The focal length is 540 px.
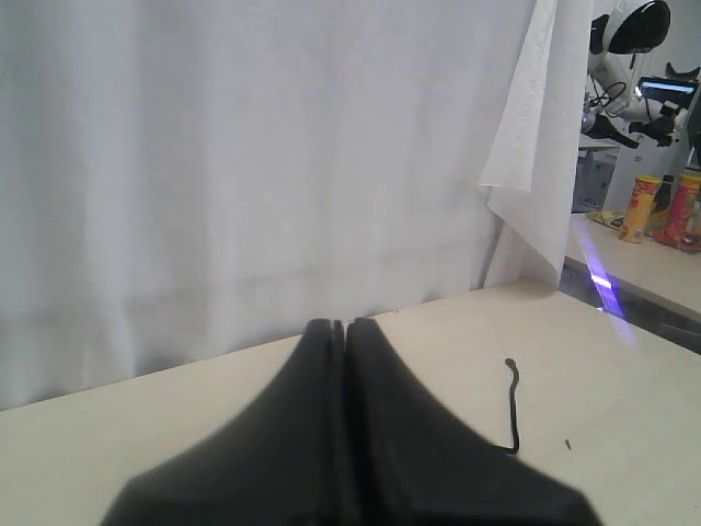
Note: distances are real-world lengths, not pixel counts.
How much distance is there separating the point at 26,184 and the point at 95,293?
0.515 feet

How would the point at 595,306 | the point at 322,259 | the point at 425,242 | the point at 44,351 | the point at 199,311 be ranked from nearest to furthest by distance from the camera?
the point at 44,351
the point at 199,311
the point at 322,259
the point at 425,242
the point at 595,306

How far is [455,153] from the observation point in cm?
99.5

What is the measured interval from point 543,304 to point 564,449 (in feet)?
1.636

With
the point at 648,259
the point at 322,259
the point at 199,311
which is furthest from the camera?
the point at 648,259

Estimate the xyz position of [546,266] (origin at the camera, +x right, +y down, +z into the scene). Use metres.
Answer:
(0.460, 0.064, 1.265)

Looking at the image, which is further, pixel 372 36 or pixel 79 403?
pixel 372 36

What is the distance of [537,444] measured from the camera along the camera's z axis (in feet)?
2.344

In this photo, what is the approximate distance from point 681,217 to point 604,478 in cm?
145.9

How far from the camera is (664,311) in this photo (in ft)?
4.485

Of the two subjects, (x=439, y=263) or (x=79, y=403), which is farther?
(x=439, y=263)

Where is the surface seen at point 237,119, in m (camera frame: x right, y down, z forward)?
(-0.147, -0.156, 0.709)

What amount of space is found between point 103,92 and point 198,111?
111 millimetres

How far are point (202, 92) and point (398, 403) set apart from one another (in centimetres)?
64.7

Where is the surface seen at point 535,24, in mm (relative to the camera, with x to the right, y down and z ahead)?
(333, -384, 974)

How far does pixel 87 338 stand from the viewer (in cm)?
68.8

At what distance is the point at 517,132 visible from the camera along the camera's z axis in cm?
102.2

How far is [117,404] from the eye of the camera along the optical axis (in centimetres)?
68.6

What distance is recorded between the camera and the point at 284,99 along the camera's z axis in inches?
29.15

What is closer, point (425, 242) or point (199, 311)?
point (199, 311)

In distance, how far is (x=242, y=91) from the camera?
699 mm

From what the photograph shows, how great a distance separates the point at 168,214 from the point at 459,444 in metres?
0.676

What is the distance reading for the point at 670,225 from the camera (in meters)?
1.859
